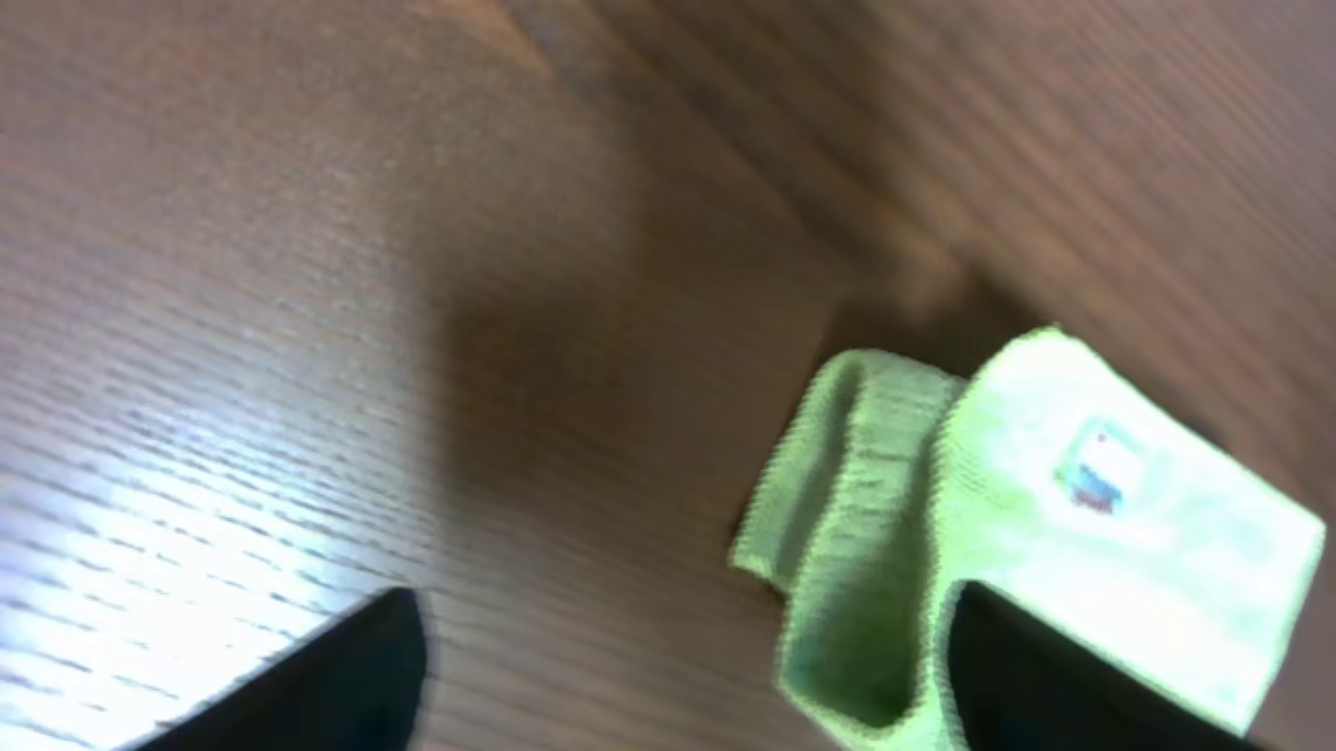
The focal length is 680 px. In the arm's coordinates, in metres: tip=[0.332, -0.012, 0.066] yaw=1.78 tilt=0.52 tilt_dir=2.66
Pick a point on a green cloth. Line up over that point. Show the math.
Green cloth: pixel (925, 480)
Spot straight below the gripper: (560, 492)
Gap right in the picture ≈ 0.088 m
Gap up in the picture ≈ 0.003 m
Picture right, in the arm's axes = (cos(yaw), sin(yaw)) = (cos(1.78), sin(1.78)) = (-0.208, 0.978)
Picture up, in the arm's axes = (-sin(yaw), cos(yaw)) = (-0.978, -0.208)
Move = gap right × picture right + gap up × picture up = 0.088 × (-0.208, 0.978) + 0.003 × (-0.978, -0.208) = (-0.021, 0.085) m
Goal = tip + move = (0.332, -0.012) + (-0.021, 0.085) = (0.311, 0.073) m
Distance to move = √((-0.021)² + 0.085²) = 0.088 m
Lined up to begin with (within 0.02 m)? 0.088 ≥ 0.02, so no
